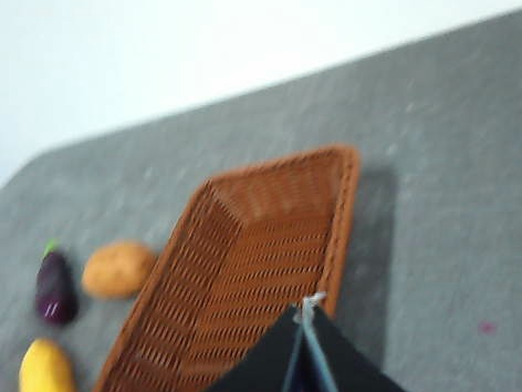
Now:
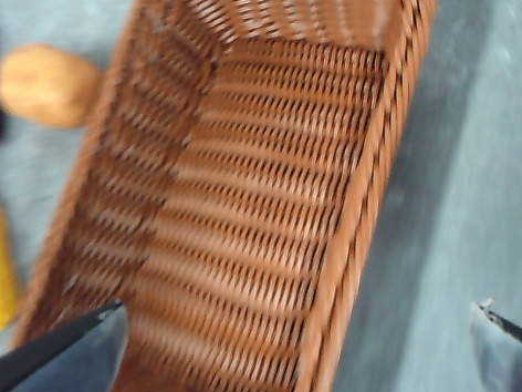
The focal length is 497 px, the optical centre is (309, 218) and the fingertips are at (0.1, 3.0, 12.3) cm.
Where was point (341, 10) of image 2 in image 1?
[310, 188]
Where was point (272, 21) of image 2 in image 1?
[270, 202]
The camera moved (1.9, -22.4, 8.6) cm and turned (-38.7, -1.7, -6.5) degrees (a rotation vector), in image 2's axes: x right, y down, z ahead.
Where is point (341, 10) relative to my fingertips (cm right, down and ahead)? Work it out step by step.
In image 1: (310, 188)
Lens distortion: small
Corrected for the turn = (310, 188) rotated by (38.7, 1.7, 6.5) degrees = (357, -230)
Parallax in y = -230 - 10 = -240 px
Pixels from centre = -230 - 218 = -448 px
Depth = (focal length · move down - pixels from centre · move ahead) / parallax = (497 · (-22.4) - (-448) · 8.6) / (-240) = (-11132.8 - (-3852.8)) / (-240) = -7280 / (-240) = 30.3 cm
Right of the camera = (x - centre x) · depth / focal length = (341 - 309) · 30.3 / 497 = 2.0 cm
Down from the camera = (y - centre y) · depth / focal length = (10 - 218) · 30.3 / 497 = -12.7 cm
Offset = (right, down, depth) - fingertips = (2.0, -12.7, 30.3) - (0.1, 3.0, 12.3) = (1.9, -15.7, 18.0) cm
Would the fingertips close on that exact spot? no
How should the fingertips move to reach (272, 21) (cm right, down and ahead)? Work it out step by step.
In image 1: (270, 202)
Lens distortion: small
Corrected for the turn = (270, 202) rotated by (38.7, 1.7, 6.5) degrees = (302, -211)
Parallax in y = -211 - 21 = -232 px
Pixels from centre = -211 - 218 = -429 px
Depth = (focal length · move down - pixels from centre · move ahead) / parallax = (497 · (-22.4) - (-429) · 8.6) / (-232) = (-11132.8 - (-3689.4)) / (-232) = -7443.4 / (-232) = 32.1 cm
Right of the camera = (x - centre x) · depth / focal length = (272 - 309) · 32.1 / 497 = -2.4 cm
Down from the camera = (y - centre y) · depth / focal length = (21 - 218) · 32.1 / 497 = -12.7 cm
Offset = (right, down, depth) - fingertips = (-2.4, -12.7, 32.1) - (0.1, 3.0, 12.3) = (-2.5, -15.7, 19.8) cm
Would the fingertips close on that exact spot? no
